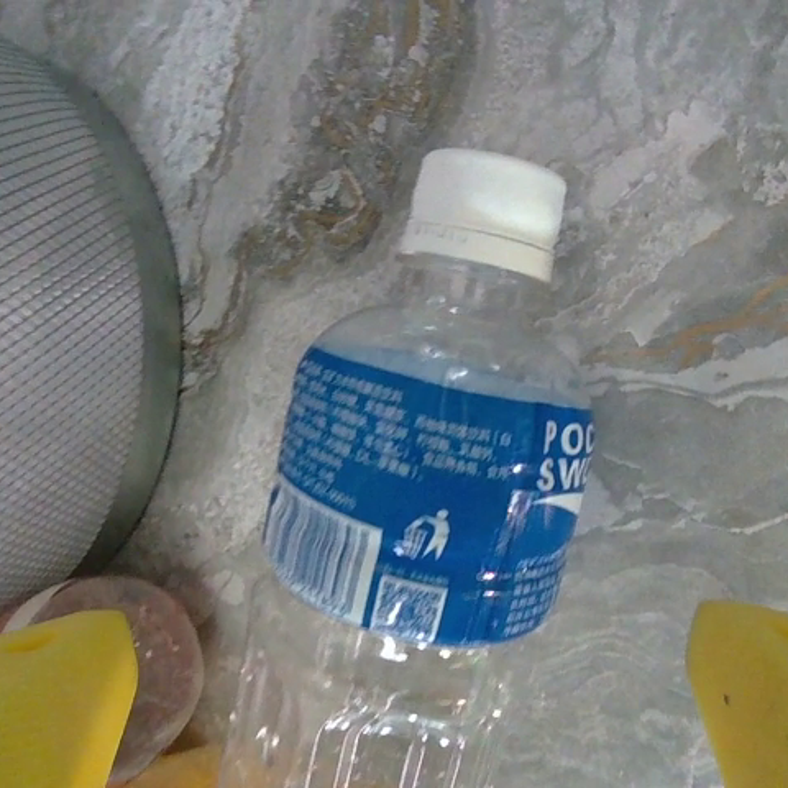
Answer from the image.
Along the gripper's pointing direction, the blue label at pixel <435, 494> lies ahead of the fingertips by 2.3 cm.
